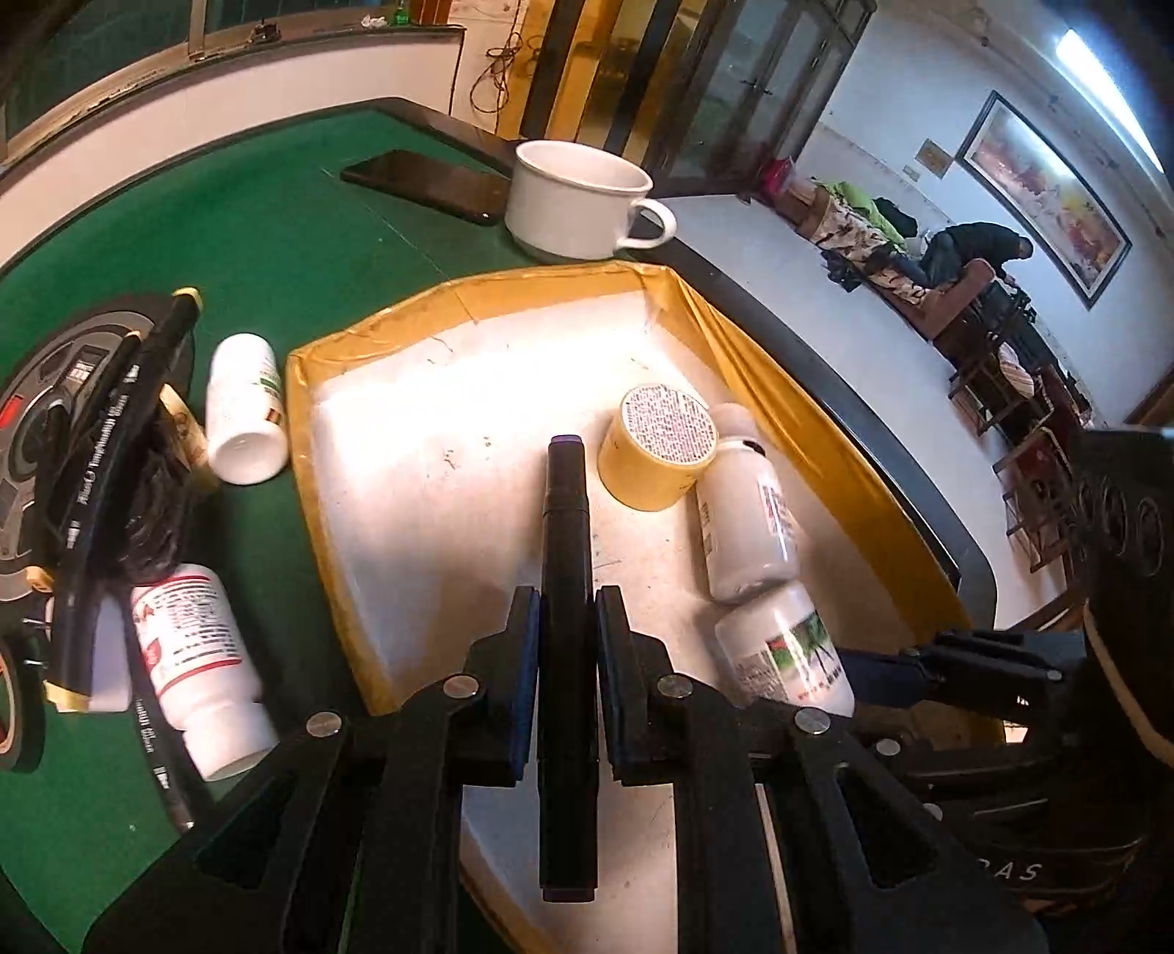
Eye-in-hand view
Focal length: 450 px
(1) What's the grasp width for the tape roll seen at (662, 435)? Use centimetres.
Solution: about 3.8 cm
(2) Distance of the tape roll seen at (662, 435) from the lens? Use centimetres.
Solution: about 16.2 cm
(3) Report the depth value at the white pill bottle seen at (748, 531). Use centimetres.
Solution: about 15.2 cm
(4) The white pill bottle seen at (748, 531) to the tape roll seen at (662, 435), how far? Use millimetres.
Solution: about 47 mm
